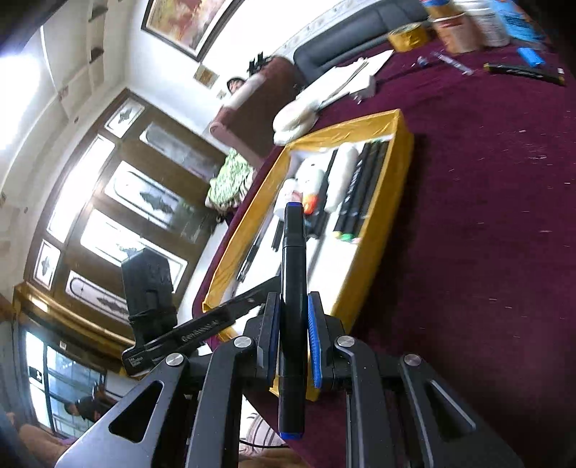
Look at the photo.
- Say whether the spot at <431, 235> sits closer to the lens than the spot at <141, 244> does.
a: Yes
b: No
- a: Yes
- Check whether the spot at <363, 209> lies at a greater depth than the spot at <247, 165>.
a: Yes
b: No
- b: No
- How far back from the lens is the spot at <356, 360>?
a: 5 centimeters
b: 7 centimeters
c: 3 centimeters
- b: 7 centimeters
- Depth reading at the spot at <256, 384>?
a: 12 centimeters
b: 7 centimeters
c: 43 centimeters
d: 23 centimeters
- b: 7 centimeters
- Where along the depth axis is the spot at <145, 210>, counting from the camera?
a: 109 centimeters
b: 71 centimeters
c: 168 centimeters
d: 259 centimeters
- d: 259 centimeters
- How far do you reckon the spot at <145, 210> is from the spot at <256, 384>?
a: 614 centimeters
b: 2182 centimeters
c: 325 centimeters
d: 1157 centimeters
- c: 325 centimeters
